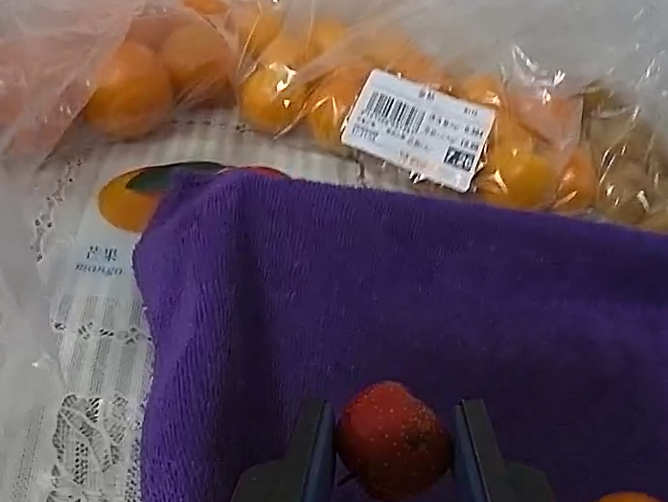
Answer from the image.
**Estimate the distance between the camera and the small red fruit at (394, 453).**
Close to 111 mm.

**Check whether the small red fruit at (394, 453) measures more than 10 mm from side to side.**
Yes

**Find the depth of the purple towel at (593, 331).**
About 211 mm from the camera.

